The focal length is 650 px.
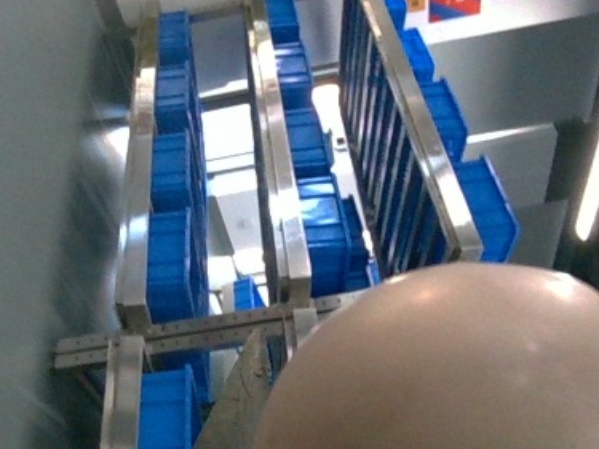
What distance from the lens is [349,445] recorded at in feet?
0.263

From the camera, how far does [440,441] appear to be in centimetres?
7.7

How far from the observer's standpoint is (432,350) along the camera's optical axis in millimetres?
85

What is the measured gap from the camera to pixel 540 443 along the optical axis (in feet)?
0.250

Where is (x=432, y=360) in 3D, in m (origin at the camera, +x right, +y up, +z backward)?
(0.017, -0.017, -0.084)

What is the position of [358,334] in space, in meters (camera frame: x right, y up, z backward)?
(0.008, -0.015, -0.090)

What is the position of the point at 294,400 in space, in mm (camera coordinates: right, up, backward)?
(-1, -24, -89)

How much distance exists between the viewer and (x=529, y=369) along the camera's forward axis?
8.1 centimetres

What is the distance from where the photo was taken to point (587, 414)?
0.256ft

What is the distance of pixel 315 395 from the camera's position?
87 mm

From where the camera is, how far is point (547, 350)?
0.271 feet

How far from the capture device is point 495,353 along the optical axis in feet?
0.272
